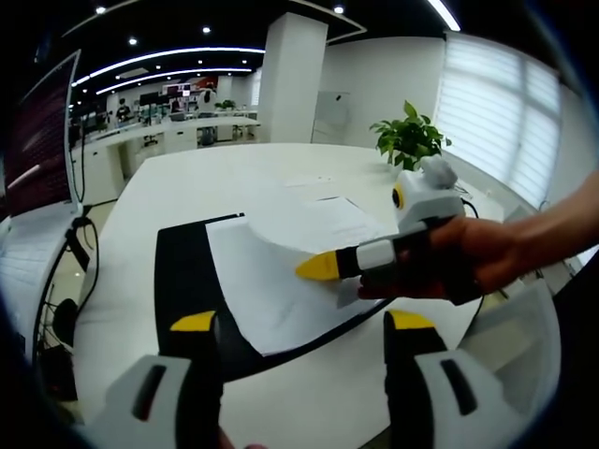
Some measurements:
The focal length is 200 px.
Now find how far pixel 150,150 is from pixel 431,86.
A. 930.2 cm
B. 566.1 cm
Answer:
B
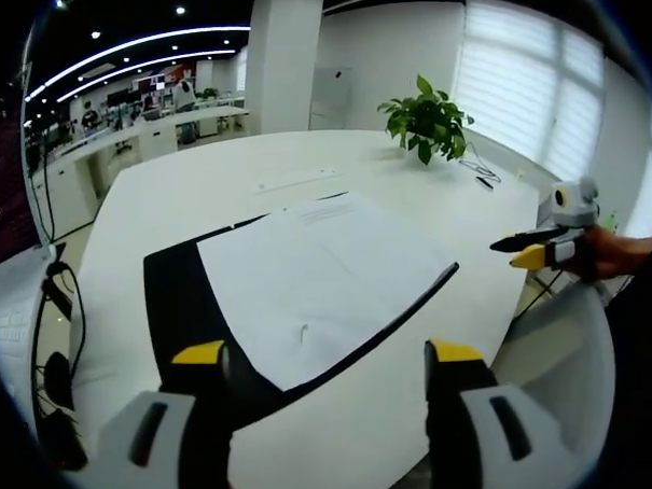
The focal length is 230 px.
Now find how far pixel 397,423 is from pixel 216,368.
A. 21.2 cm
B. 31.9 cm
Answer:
A
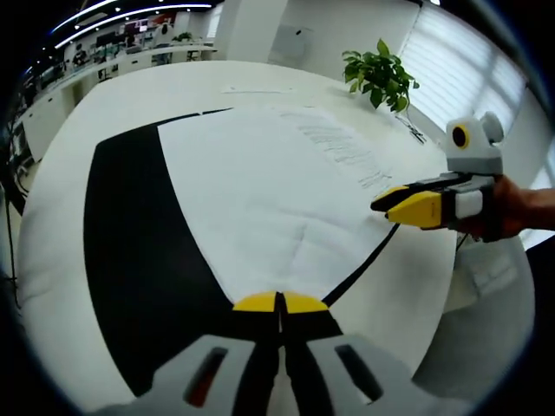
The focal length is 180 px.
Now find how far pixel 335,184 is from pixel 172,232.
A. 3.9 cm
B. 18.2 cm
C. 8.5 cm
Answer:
B
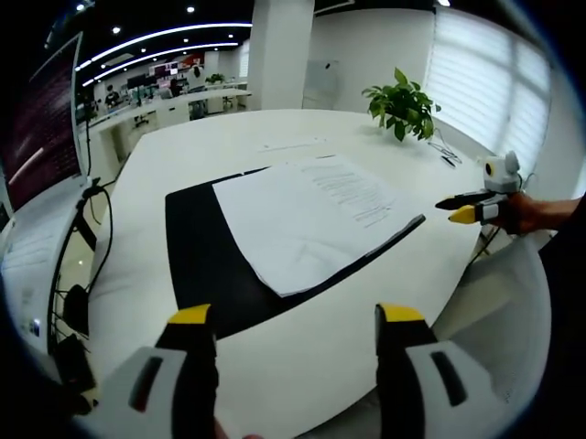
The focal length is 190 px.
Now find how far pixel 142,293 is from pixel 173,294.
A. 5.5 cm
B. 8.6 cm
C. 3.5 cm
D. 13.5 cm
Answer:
A
